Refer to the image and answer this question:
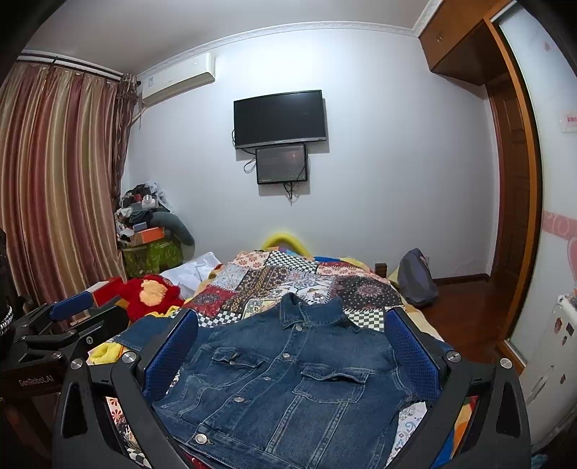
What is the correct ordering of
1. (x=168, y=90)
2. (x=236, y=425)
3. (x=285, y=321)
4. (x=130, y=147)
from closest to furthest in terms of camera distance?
(x=236, y=425) → (x=285, y=321) → (x=168, y=90) → (x=130, y=147)

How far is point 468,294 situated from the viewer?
150.4 centimetres

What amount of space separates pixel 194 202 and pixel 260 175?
27.91 inches

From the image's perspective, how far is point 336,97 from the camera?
4.926 ft

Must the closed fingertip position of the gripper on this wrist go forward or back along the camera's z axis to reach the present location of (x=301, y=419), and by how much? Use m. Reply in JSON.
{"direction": "forward", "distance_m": 0.109}

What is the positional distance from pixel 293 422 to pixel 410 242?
1.832 m

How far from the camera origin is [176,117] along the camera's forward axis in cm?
170.0

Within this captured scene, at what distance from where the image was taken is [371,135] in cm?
154.8

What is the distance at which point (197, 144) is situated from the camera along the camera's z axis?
1.750 meters

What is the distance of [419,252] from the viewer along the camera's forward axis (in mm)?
1615

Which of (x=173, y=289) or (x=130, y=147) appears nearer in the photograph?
(x=173, y=289)

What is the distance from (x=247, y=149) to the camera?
5.621ft

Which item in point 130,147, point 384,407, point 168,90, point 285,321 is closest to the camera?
point 384,407

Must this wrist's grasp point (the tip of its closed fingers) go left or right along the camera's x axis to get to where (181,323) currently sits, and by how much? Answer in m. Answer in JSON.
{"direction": "left", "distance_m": 0.053}

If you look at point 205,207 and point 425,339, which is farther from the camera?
point 205,207

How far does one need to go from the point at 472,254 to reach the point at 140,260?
3080 millimetres

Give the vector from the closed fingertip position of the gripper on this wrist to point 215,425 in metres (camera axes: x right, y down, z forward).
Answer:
(-0.104, 0.212, 0.083)

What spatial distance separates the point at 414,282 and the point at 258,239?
1.350 metres

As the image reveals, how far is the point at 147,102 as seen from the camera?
5.358 feet

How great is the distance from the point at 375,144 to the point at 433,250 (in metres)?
1.063

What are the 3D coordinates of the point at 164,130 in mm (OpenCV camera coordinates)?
(-1262, -1126, 1745)

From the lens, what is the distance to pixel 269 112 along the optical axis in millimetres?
1545

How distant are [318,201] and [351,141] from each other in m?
0.560

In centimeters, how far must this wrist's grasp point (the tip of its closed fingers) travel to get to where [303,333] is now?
45.8

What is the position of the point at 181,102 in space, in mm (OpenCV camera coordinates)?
(-1080, -1382, 1655)

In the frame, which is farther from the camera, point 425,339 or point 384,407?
point 384,407

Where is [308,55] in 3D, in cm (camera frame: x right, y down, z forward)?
(14.8, -163.5, 141.8)
